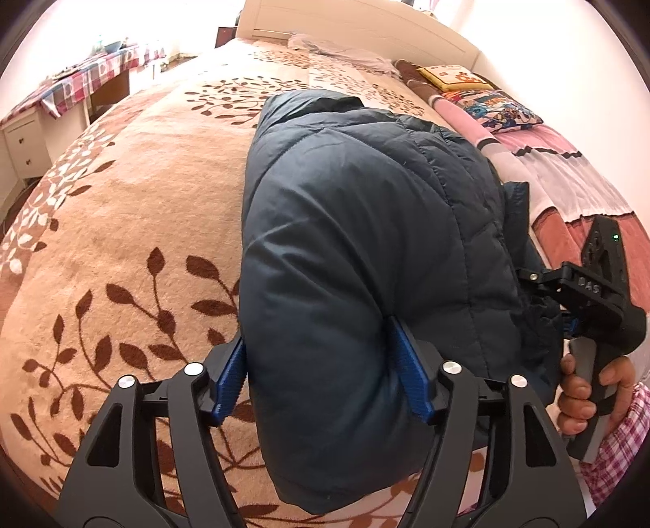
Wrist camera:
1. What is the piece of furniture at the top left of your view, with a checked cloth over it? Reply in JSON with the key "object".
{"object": "desk"}
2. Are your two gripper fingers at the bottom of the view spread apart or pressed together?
Spread apart
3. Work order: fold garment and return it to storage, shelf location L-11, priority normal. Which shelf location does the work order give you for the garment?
The work order gives shelf location L-11.
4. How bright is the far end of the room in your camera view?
The far end is very bright, with the white walls looking washed out.
5. does the dark blue quilted puffer jacket seen at <365, 227> sit further than 20 cm away from the lens
no
